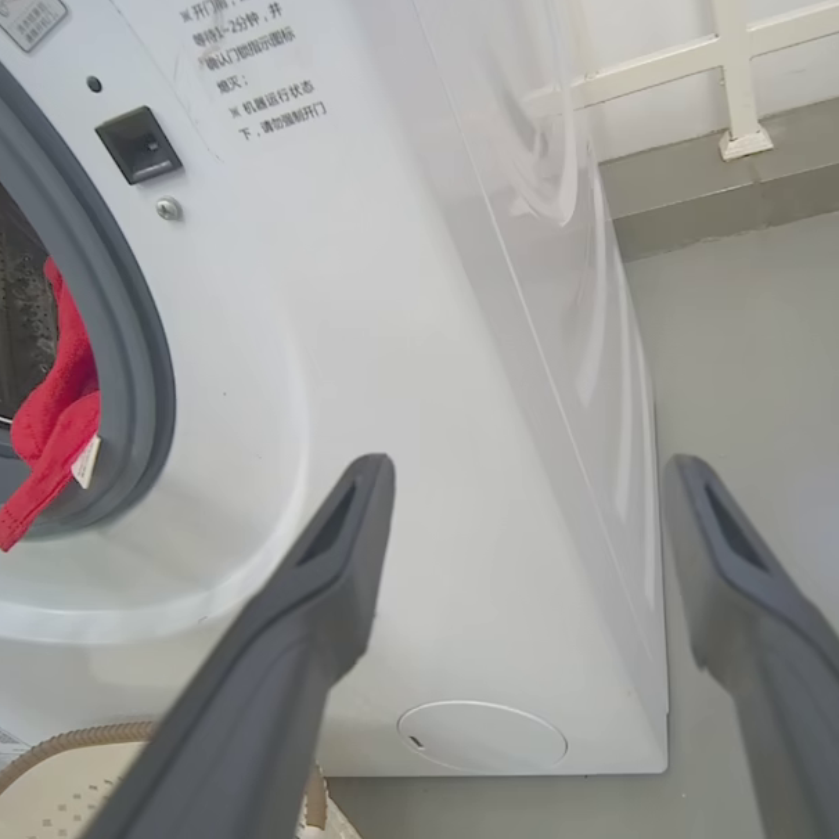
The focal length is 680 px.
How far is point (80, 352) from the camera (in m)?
0.315
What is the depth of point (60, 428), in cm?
31.1
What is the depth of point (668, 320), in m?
0.755
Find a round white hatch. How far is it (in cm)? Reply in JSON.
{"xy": [481, 737], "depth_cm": 38.6}
